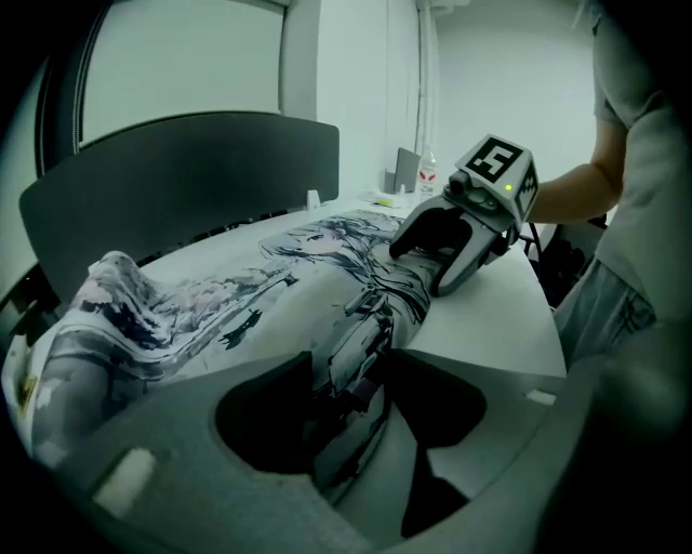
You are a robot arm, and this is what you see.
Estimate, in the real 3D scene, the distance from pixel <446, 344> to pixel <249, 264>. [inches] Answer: 9.8
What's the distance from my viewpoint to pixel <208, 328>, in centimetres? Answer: 11.8
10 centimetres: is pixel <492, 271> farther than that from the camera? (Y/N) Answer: Y
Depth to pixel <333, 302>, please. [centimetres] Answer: 15.9
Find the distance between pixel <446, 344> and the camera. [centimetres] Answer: 12.1
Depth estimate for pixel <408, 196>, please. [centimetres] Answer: 81.7
